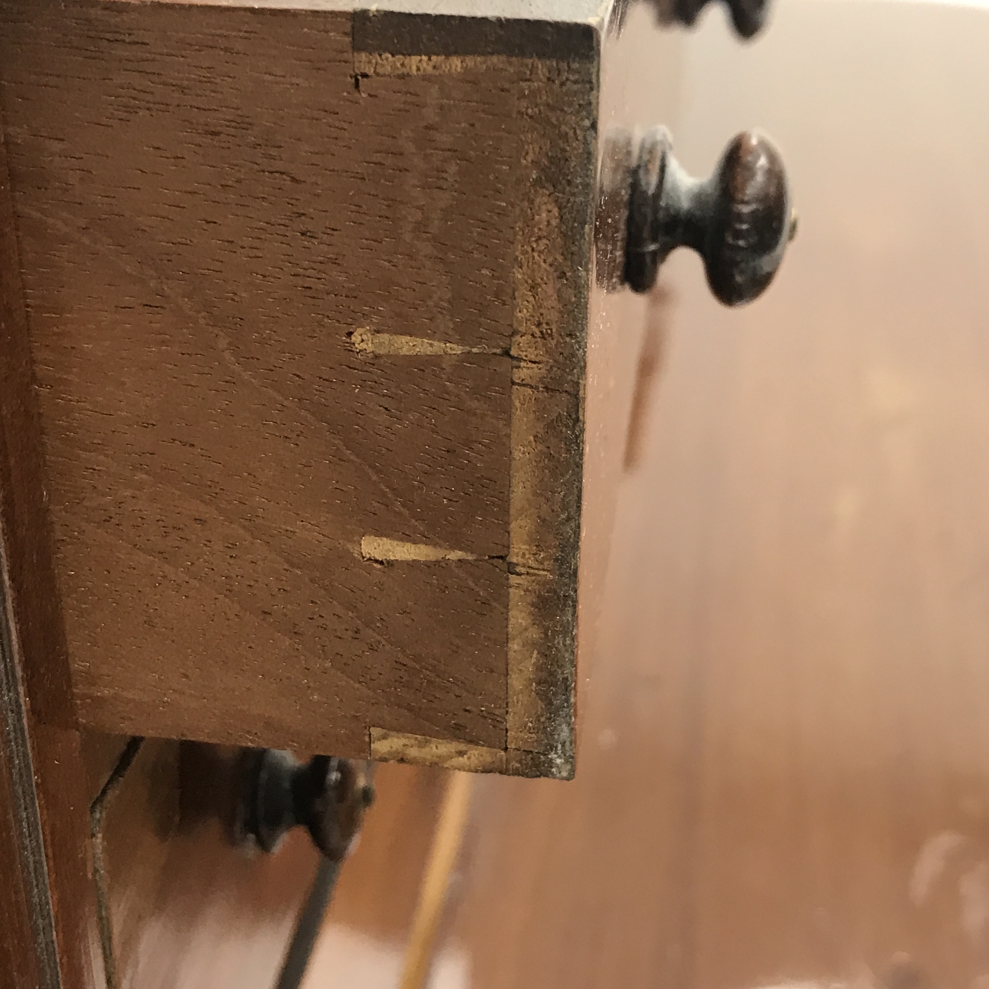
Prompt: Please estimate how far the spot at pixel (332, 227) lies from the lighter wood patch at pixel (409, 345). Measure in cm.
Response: It comes to 1.9 cm.

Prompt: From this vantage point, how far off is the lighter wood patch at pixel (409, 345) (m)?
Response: Maybe 0.255 m.

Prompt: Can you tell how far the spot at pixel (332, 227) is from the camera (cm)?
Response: The spot at pixel (332, 227) sits about 25.0 cm away.

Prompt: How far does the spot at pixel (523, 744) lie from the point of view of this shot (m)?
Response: The spot at pixel (523, 744) sits about 0.282 m away.

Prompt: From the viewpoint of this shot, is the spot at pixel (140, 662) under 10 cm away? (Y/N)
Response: N

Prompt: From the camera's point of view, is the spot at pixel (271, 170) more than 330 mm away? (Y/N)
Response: N

